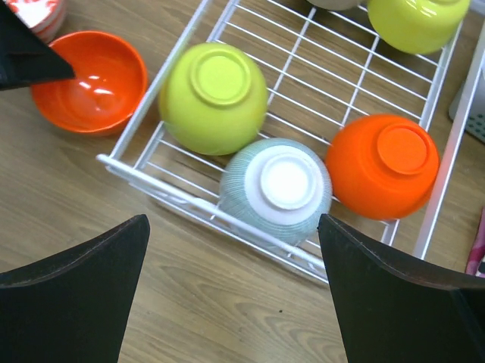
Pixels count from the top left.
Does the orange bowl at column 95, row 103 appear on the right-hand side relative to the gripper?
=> no
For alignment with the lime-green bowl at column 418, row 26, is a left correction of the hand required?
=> no
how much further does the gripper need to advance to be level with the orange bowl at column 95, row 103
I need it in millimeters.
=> ~195 mm
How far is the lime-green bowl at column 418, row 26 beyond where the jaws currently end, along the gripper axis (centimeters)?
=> ~26.1 cm
